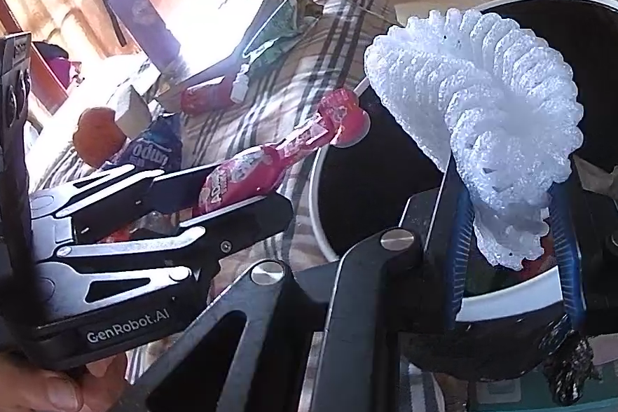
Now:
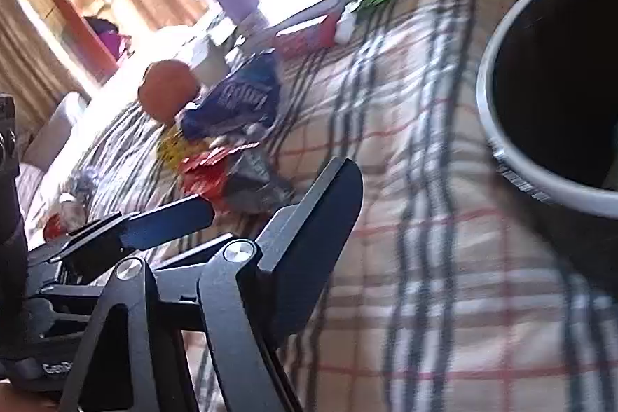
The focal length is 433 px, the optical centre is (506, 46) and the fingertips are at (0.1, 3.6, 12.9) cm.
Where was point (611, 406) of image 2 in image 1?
out of view
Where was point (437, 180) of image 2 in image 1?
[279, 251]
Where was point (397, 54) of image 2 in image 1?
[273, 121]
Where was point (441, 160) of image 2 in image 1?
[287, 233]
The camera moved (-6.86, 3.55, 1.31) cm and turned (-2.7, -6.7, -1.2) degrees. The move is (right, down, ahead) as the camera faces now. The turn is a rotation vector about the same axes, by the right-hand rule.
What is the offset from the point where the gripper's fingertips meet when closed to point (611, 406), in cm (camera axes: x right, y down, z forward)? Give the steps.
Same point in image 1: out of view, so can't triangulate
Depth ≈ 11.4 cm
Right of the camera ≈ 3.9 cm
Down from the camera ≈ 13.3 cm
Offset = (right, down, depth) - fingertips = (3.9, 13.3, 11.4) - (0.1, 3.6, 12.9) = (3.8, 9.7, -1.5) cm
Between the fingers? no
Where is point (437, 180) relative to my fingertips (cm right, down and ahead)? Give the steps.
Same point in image 1: (279, 251)
Lens distortion: too large to triangulate
Depth ≈ 20.2 cm
Right of the camera ≈ -3.3 cm
Down from the camera ≈ 6.5 cm
Offset = (right, down, depth) - fingertips = (-3.3, 6.5, 20.2) - (0.1, 3.6, 12.9) = (-3.4, 2.9, 7.3) cm
Between the fingers? no
